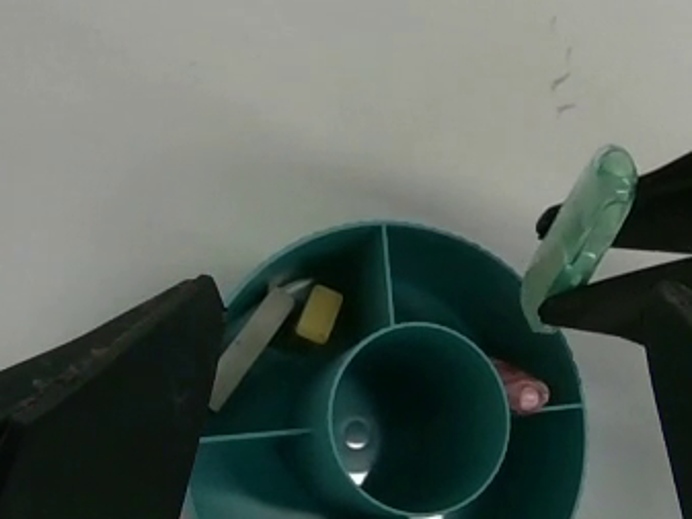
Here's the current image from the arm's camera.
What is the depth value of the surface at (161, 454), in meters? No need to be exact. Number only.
0.13
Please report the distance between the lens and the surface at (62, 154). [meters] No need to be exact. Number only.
0.38
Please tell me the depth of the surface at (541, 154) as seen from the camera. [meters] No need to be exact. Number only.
0.44
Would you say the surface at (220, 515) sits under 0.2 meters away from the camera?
No.
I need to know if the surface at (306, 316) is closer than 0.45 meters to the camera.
Yes.
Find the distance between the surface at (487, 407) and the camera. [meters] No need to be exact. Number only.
0.28
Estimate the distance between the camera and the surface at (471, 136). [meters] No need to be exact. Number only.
0.43
